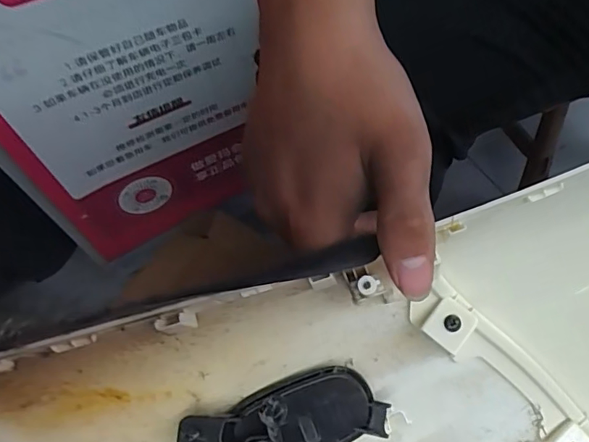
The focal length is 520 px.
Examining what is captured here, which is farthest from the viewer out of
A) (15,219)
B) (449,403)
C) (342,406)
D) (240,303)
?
(15,219)

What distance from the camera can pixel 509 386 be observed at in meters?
0.292

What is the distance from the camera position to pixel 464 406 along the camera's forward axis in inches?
11.51

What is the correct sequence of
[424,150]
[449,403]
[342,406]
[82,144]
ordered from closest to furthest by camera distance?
[424,150] → [342,406] → [449,403] → [82,144]

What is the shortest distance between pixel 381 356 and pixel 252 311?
80 mm

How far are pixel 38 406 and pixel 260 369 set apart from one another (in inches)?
3.91

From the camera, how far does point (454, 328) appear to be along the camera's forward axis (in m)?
0.255

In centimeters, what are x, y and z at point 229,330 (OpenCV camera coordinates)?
(-3.0, 5.3, 25.4)

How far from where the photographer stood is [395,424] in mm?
291

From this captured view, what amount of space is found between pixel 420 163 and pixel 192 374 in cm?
15.1

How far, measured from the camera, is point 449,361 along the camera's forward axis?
285 mm

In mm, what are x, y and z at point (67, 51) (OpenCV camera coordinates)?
(-216, -163, 543)

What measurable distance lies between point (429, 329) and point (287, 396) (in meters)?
0.080

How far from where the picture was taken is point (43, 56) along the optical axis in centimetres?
53.8

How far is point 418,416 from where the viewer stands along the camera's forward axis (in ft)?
0.954

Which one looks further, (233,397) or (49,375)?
(233,397)

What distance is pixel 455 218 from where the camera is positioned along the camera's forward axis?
22.0cm

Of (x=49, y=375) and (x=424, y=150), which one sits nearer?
(x=424, y=150)

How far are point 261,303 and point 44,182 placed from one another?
0.494 metres

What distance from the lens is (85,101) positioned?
1.956ft

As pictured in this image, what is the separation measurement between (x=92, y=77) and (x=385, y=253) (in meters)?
0.469

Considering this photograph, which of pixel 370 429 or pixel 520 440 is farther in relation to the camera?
pixel 520 440

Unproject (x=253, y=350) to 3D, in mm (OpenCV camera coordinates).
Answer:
(-20, 65, 264)
